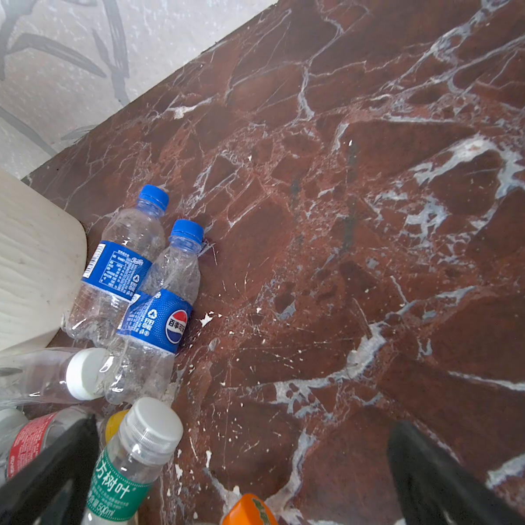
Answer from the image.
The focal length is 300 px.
Prompt: Were the photo printed and hung upside down on a wall, which of the green-printed white label at (116, 496) or the labelled bottle at (131, 245) would be seen nearer the ceiling?
Response: the green-printed white label

Prompt: If this photo were cropped to just its right half, would most of the green-printed white label at (116, 496) survive the crop?
Response: no

Prompt: Which of the image's two halves, left or right, should you print if you want the labelled bottle at (131, 245) in the print?
Response: left

Prompt: Is it false that the labelled bottle at (131, 245) sits right of the photo's centre?
Response: yes

Prompt: Which side of the image centre is crowded by the green-printed white label at (116, 496), left or right?
Response: left

